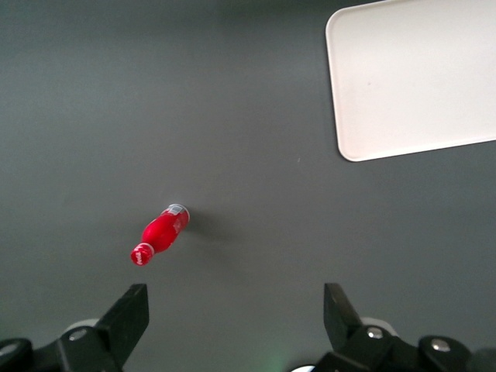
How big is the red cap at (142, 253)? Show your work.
True size ≈ 2.8 cm
Edge pixels: (135, 247), (149, 260)
Size in the image = √((149 − 135)² + (260 − 247)²) = 19 px
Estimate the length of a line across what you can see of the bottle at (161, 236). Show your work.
True size ≈ 5.0 cm
Edge pixels: (148, 224), (170, 245)
Size in the image = √((170 − 148)² + (245 − 224)²) = 30 px
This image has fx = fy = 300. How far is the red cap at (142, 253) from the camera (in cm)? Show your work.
Distance = focal length × true size / size in the image = 300 × 2.8 / 19 = 44.2 cm
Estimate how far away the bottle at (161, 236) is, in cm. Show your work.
Distance = focal length × true size / size in the image = 300 × 5.0 / 30 = 50.0 cm
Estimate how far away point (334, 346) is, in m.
0.12
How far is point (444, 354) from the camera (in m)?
0.08
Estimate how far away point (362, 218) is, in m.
0.60
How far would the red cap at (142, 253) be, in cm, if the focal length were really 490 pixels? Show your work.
Distance = focal length × true size / size in the image = 490 × 2.8 / 19 = 72.2 cm
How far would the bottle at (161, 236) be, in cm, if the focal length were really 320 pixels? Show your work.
Distance = focal length × true size / size in the image = 320 × 5.0 / 30 = 53.3 cm
